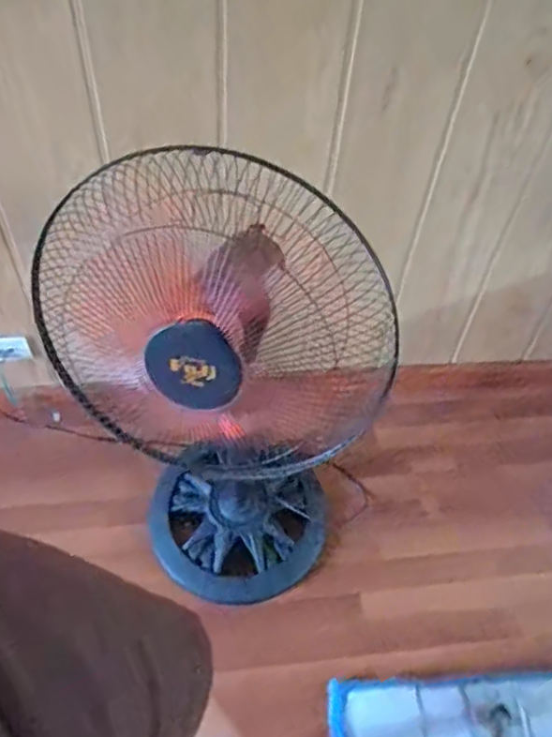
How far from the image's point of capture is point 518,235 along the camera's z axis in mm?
1280

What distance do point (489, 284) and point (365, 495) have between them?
1.794 feet

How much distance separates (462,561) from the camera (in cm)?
141.6

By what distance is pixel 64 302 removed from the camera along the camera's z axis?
0.79m

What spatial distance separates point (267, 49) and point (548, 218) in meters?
0.65

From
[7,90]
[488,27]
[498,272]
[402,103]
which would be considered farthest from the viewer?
[498,272]

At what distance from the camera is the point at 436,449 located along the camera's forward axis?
1549 mm

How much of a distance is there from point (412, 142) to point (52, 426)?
3.215ft

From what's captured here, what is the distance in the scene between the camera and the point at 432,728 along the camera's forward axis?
1.20 m

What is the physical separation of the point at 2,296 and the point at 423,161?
0.88m

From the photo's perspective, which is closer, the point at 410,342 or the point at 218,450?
the point at 218,450

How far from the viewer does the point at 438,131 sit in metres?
1.06

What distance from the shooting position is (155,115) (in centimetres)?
111.7

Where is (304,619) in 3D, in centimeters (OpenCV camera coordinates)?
(5.8, 51.3, 132.3)

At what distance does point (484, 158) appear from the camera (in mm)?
1115

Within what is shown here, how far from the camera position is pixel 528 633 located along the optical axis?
4.312 ft

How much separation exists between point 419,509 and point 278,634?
418 millimetres

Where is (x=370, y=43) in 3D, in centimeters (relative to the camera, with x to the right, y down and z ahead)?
(14.0, -47.9, 94.0)

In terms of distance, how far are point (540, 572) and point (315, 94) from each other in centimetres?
110.4

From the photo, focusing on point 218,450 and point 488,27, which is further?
point 218,450

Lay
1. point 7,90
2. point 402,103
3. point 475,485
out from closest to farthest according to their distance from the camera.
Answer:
point 402,103 < point 7,90 < point 475,485

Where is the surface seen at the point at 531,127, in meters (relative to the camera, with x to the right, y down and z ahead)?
(0.431, -0.405, 1.074)

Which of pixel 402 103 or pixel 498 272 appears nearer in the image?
pixel 402 103
